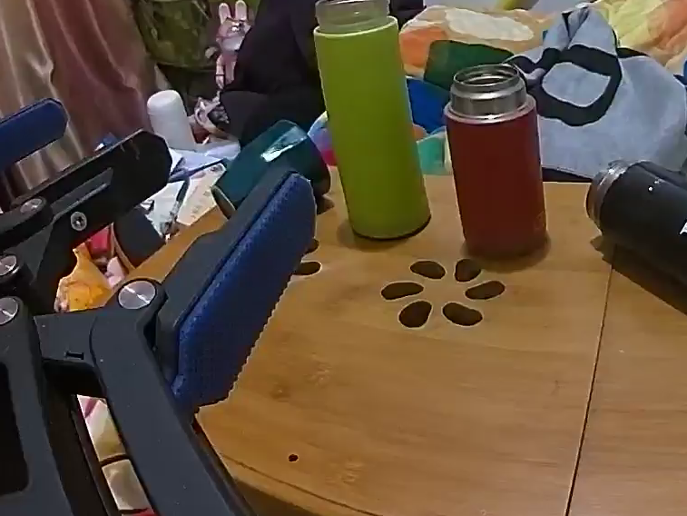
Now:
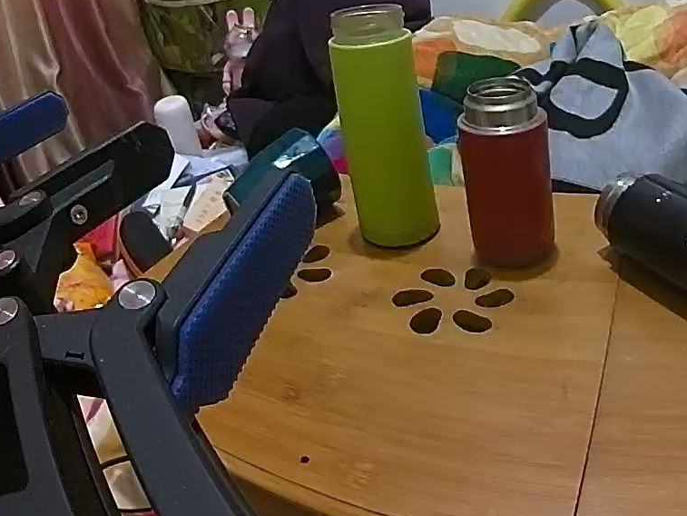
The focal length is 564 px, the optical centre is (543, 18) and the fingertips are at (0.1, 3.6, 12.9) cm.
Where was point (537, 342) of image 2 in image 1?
[529, 334]
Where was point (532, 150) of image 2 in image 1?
[521, 138]
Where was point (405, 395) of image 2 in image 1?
[395, 390]
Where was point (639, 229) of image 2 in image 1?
[631, 218]
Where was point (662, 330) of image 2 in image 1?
[656, 321]
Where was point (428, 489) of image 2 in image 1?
[419, 487]
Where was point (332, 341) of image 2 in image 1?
[322, 336]
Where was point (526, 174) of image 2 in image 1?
[516, 163]
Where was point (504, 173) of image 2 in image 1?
[493, 161]
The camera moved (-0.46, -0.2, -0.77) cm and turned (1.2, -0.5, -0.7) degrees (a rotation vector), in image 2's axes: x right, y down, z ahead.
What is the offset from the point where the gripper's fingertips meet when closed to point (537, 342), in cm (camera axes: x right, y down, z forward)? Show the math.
Match in image 1: (529, 334)
Lens distortion: too large to triangulate
Depth by eye ≈ 29.6 cm
Right of the camera ≈ -0.4 cm
Down from the camera ≈ 19.3 cm
Offset = (right, down, depth) - fingertips = (-0.4, 19.3, 29.6) - (0.1, 3.6, 12.9) = (-0.5, 15.7, 16.7) cm
Is that point where the fingertips would close? no
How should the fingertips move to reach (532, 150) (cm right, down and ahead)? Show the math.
Match in image 1: (521, 138)
Lens distortion: small
With the camera's turn undone = (521, 138) rotated by (-1.2, 0.5, 0.7) degrees = (524, 150)
Disparity in x = 524 - 532 = -8 px, too small to triangulate
Depth by eye ≈ 36.3 cm
Right of the camera ≈ -0.7 cm
Down from the camera ≈ 8.7 cm
Offset = (right, down, depth) - fingertips = (-0.7, 8.7, 36.3) - (0.1, 3.6, 12.9) = (-0.8, 5.1, 23.4) cm
Is that point where the fingertips would close? no
